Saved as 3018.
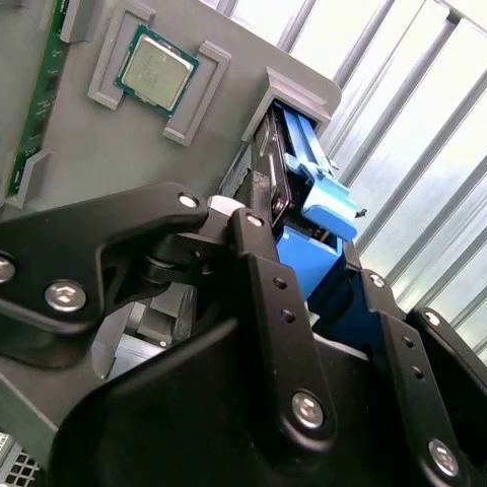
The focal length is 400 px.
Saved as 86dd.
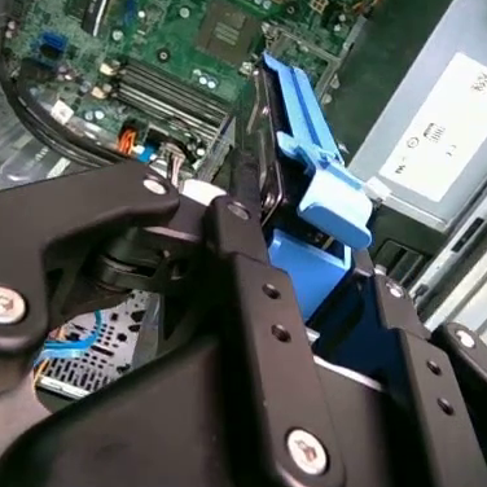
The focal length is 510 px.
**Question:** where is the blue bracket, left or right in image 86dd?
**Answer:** Right

